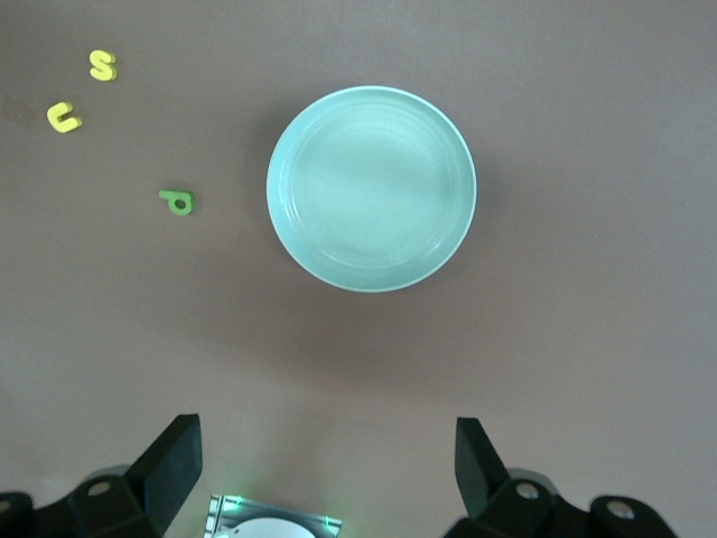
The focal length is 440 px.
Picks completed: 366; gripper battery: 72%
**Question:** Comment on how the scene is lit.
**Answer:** The lighting is soft and fairly dim, with faint, diffuse shadows on the surface.

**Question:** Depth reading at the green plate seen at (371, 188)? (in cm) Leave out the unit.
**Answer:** 43.0

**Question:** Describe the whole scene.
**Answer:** A round, pale turquoise plate sits on a plain grey surface, with two yellow letter shapes and one green letter shape to its left. Two black gripper fingers reach in from the bottom corners. Between them, at the bottom edge, is a partly visible object with a white rounded part and greenish reflections.

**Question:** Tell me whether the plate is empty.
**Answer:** Yes, the plate is empty.

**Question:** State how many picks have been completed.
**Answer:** 366 picks have been completed.

